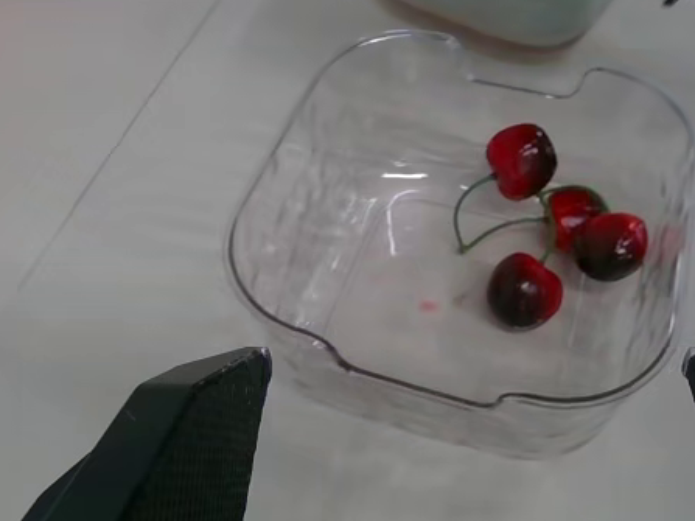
(1) Express, in the camera's frame, the shift needed to bring the top cherry at (520, 151) to the location of the green stem at (474, 185): left/right, up/down, forward/back. Use centimetres. Positive means left and up and forward. Format: JSON
Solution: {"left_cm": 1.6, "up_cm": -0.5, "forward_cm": 4.4}
(2) The location of the green stem at (474, 185): how do I move the bowl at (367, 302) there, using the camera's left/right, up/down and forward/back? Use centimetres. Positive means left and up and forward. Format: JSON
Solution: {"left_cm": -5.0, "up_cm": 5.9, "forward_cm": 3.2}
(3) width of the top cherry more than 6 cm? Format: JSON
Solution: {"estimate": false}
